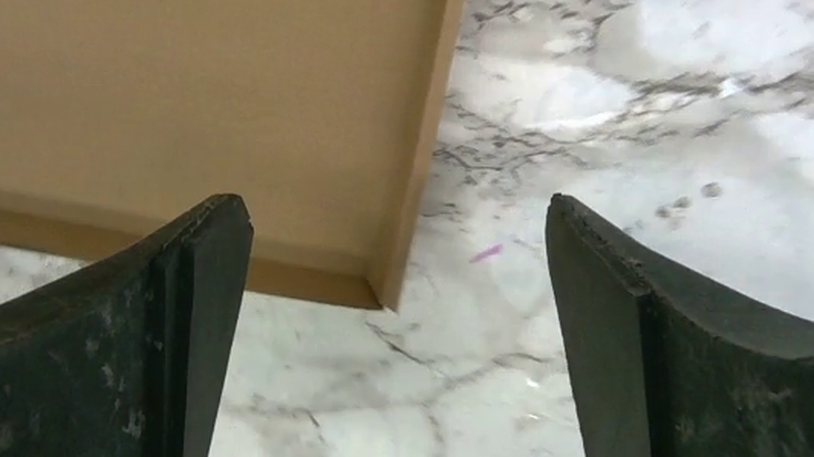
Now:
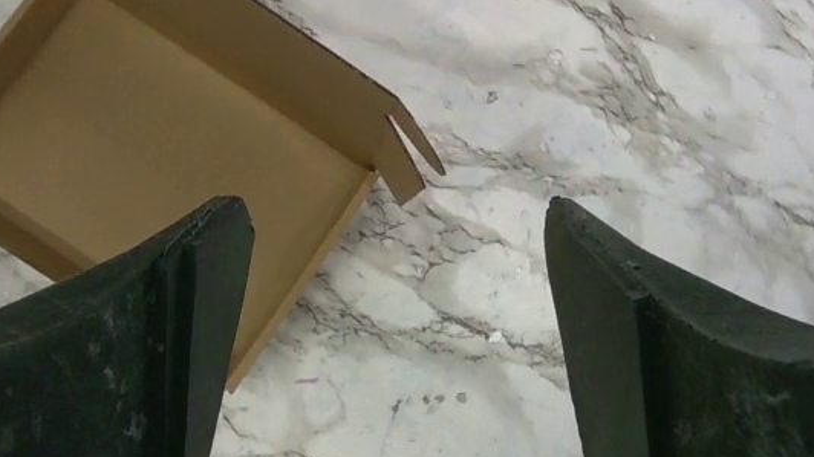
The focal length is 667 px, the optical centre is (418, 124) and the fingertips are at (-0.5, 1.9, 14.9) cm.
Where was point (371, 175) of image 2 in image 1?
out of view
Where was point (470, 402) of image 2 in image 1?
[725, 192]
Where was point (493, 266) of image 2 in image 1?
out of view
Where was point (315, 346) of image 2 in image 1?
[479, 201]
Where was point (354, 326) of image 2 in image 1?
[522, 152]
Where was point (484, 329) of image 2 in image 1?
[708, 83]
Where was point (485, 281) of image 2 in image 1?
[684, 15]
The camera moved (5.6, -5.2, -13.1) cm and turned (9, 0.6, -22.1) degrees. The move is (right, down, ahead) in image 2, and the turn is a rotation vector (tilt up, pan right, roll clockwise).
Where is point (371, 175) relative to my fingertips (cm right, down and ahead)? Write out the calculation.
In image 1: out of view, so can't triangulate
Estimated depth ~ 35.2 cm
Right of the camera = (x - centre x) * depth / focal length = (371 - 418) * 35.2 / 667 = -2.5 cm
Down from the camera = (y - centre y) * depth / focal length = (175 - 124) * 35.2 / 667 = 2.7 cm
From the fingertips = (right, down, depth) - fingertips = (-2.5, 2.7, 35.2) - (-0.5, 1.9, 14.9) = (-2.0, 0.8, 20.3) cm
Would closing now pinch that exact spot? no
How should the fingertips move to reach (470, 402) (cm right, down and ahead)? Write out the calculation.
In image 1: (725, 192)
Lens distortion: small
Corrected for the turn = (725, 192) rotated by (-9, -0.6, 22.1) degrees = (659, 413)
Parallax in x = 659 - 470 = 189 px
Pixels from centre = 659 - 418 = 241 px
Depth = (focal length * move right - pixels from centre * move ahead) / parallax = (667 * 5.6 - 241 * (-13.1)) / 189 = (3735.2 - (-3157.1)) / 189 = 6892.3 / 189 = 36.5 cm
Right of the camera = (x - centre x) * depth / focal length = (470 - 418) * 36.5 / 667 = 2.8 cm
Down from the camera = (y - centre y) * depth / focal length = (402 - 124) * 36.5 / 667 = 15.2 cm
From the fingertips = (right, down, depth) - fingertips = (2.8, 15.2, 36.5) - (-0.5, 1.9, 14.9) = (3.3, 13.3, 21.6) cm
Would closing now pinch that exact spot? no
